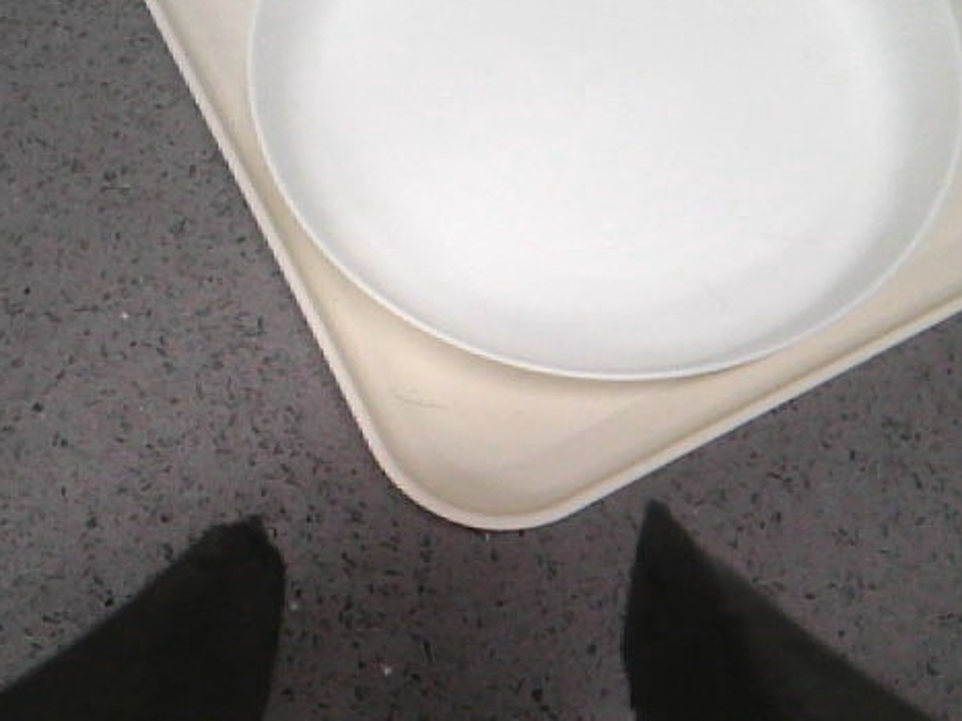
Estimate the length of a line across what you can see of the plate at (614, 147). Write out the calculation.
Real span: about 17.6 cm
Opposite edges: (262, 149), (958, 149)
Span in the image = 958 - 262 = 696 px
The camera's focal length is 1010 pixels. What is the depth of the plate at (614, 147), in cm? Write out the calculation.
Depth = focal length * real span / span in the image = 1010 * 17.6 / 696 = 25.5 cm
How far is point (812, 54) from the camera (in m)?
0.284
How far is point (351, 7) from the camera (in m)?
0.289
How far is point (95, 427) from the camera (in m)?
0.248
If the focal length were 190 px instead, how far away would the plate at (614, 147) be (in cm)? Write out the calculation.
Depth = focal length * real span / span in the image = 190 * 17.6 / 696 = 4.8 cm
